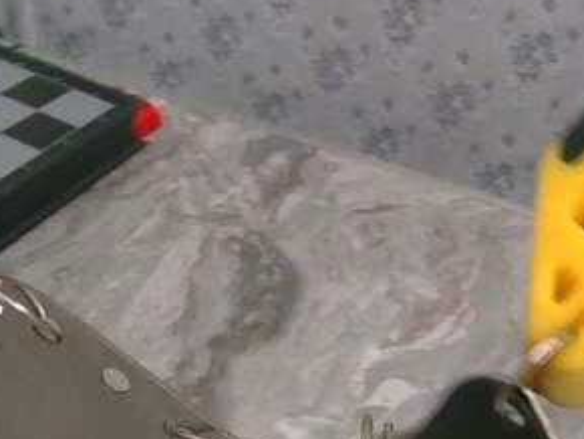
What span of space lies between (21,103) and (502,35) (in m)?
0.39

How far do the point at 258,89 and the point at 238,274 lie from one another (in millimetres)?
285

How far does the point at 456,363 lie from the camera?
0.51 m

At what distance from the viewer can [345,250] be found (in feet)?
1.92

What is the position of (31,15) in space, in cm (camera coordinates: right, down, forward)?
(-27.3, -21.5, 85.3)

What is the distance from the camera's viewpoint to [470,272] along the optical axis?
1.900 ft

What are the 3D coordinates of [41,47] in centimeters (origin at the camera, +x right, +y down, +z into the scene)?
(-26.8, -18.5, 87.2)

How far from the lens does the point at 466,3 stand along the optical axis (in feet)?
2.15

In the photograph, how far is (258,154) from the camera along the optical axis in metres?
0.68

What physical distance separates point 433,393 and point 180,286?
0.605ft

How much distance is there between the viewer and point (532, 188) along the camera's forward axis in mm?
722

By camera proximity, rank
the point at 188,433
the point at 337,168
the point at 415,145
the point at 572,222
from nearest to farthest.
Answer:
the point at 188,433 → the point at 572,222 → the point at 337,168 → the point at 415,145

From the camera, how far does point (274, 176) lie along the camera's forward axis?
65.3cm

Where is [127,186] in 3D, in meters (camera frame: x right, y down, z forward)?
(-0.127, -0.026, 0.626)

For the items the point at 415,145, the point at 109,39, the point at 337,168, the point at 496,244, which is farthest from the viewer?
the point at 109,39

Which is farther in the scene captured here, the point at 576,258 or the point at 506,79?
the point at 506,79

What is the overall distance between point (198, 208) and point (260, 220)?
49 mm

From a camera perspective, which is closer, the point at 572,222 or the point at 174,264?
the point at 572,222

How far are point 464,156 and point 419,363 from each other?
11.14 inches

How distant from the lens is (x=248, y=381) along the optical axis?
1.591 feet

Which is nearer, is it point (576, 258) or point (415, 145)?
point (576, 258)

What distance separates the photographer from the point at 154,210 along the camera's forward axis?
60.4 cm

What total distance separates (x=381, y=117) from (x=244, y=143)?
0.14 m
